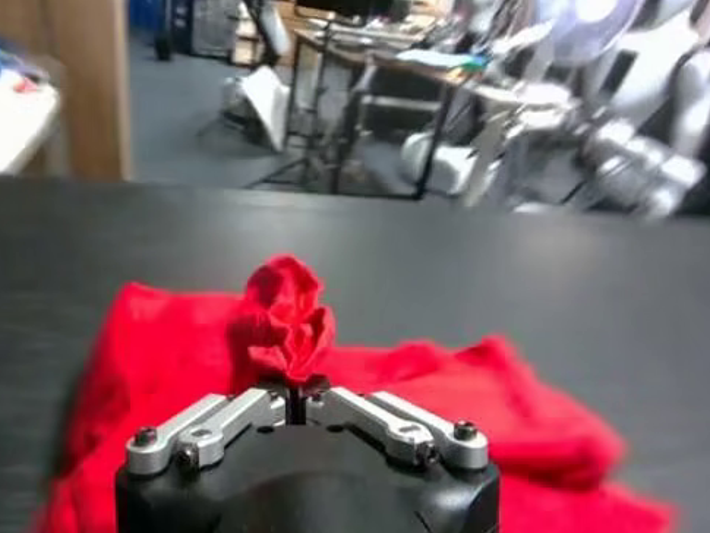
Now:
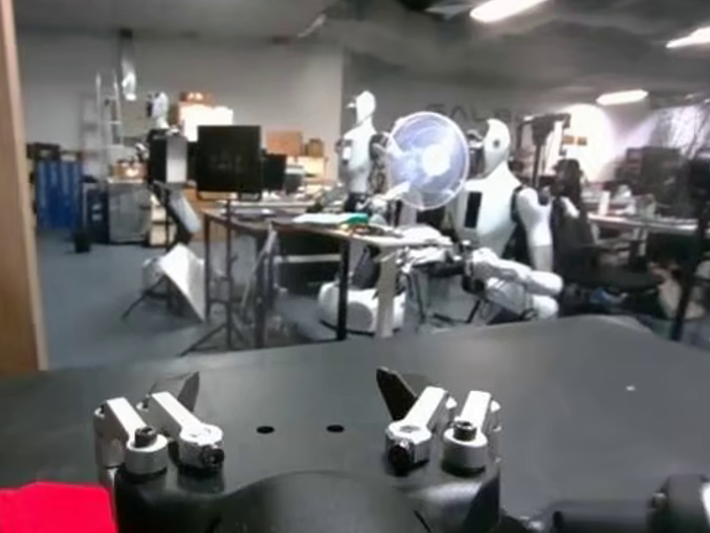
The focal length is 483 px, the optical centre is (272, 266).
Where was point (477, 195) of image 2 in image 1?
[630, 56]
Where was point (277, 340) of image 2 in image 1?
[351, 186]
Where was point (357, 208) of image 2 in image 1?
[473, 52]
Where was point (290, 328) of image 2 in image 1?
[367, 176]
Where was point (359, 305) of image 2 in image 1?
[446, 164]
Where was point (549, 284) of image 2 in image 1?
[680, 178]
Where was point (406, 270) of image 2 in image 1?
[511, 134]
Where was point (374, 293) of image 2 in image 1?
[468, 154]
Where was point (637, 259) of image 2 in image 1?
out of view
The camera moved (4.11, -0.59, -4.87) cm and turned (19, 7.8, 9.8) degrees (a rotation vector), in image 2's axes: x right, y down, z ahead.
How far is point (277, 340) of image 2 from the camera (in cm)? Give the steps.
Same point in image 1: (351, 186)
Lens distortion: small
With the camera's turn undone = (351, 186) rotated by (-19, -7.8, -9.8) degrees = (283, 341)
Parallax in x = 283 - 277 = 6 px, too small to triangulate
Estimated depth ≈ 296.4 cm
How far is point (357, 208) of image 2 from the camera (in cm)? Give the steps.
Same point in image 1: (473, 52)
Lens distortion: small
With the camera's turn undone = (473, 52) rotated by (-19, -7.8, -9.8) degrees = (364, 208)
Parallax in x = 364 - 357 = 7 px, too small to triangulate
Estimated depth ≈ 306.6 cm
